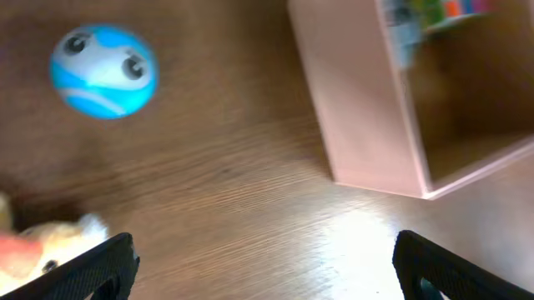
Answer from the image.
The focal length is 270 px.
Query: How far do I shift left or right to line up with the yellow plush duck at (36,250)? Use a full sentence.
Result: Measured sideways from the fingers, the position of the yellow plush duck at (36,250) is 5.0 inches left.
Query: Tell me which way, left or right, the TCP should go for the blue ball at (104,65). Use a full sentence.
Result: In this image, the blue ball at (104,65) sits on the gripper's left.
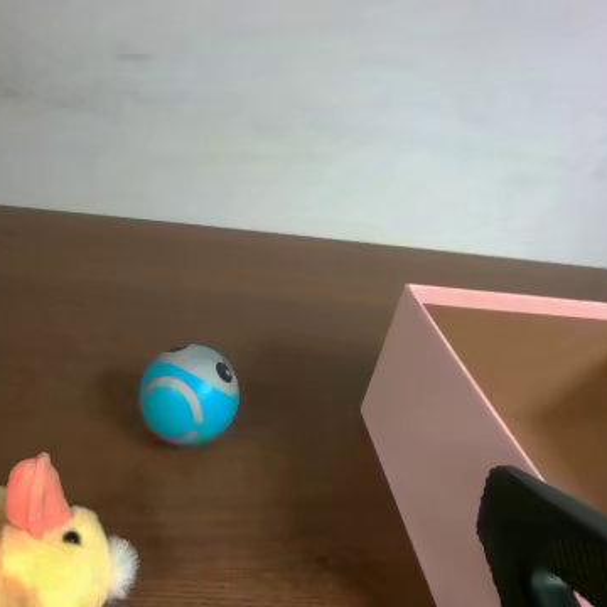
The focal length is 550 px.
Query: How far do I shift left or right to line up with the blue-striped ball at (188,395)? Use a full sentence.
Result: Measured sideways from the fingers, the position of the blue-striped ball at (188,395) is 0.8 inches left.
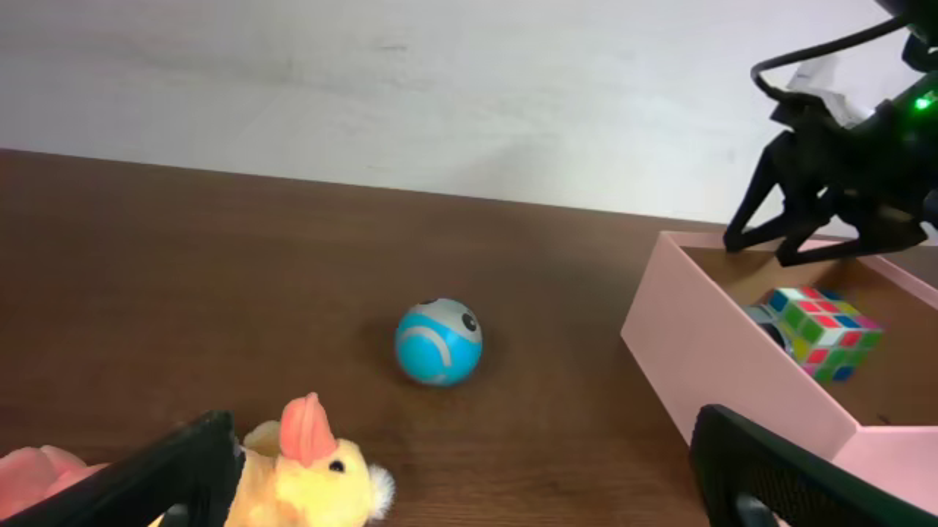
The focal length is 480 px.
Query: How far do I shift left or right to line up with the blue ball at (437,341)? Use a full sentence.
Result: Measured sideways from the fingers, the position of the blue ball at (437,341) is 0.8 inches left.
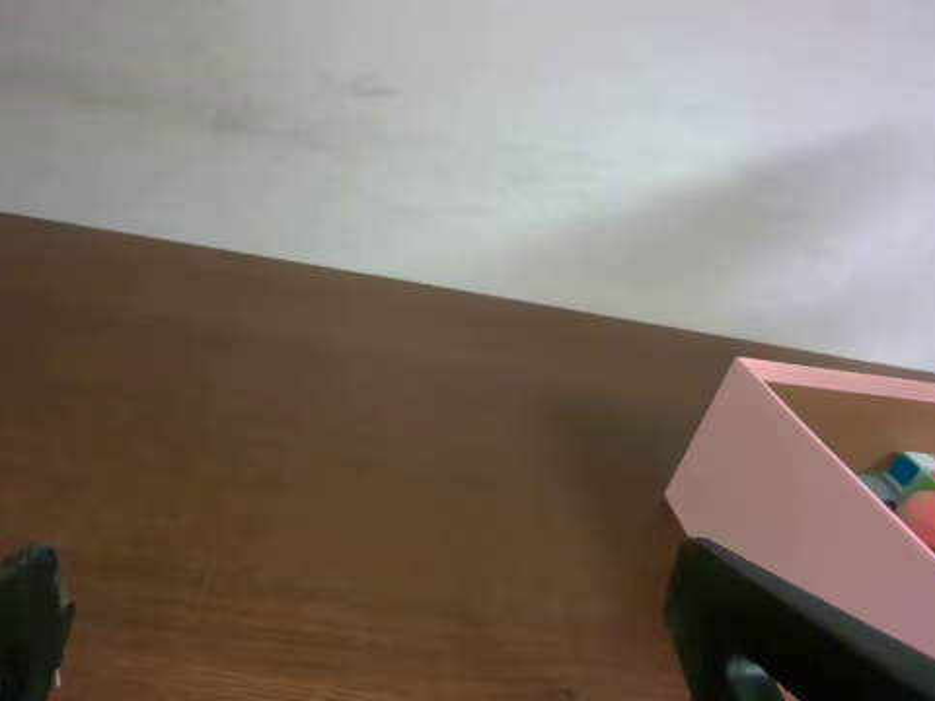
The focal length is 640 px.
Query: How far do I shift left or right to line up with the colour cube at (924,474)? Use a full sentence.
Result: Measured sideways from the fingers, the position of the colour cube at (924,474) is 12.4 inches right.
